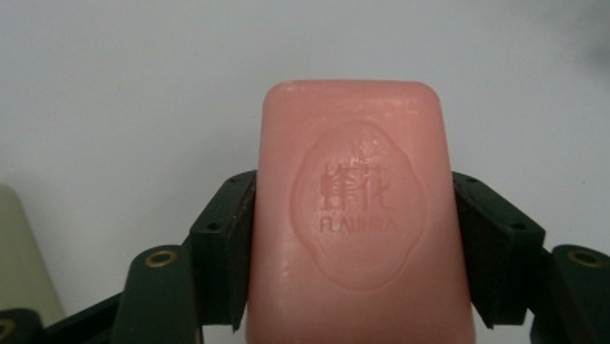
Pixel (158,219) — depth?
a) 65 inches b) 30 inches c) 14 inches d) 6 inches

d

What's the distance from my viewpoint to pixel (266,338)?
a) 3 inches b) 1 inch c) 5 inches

a

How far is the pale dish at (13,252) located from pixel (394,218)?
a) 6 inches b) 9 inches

a

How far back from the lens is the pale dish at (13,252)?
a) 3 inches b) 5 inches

b

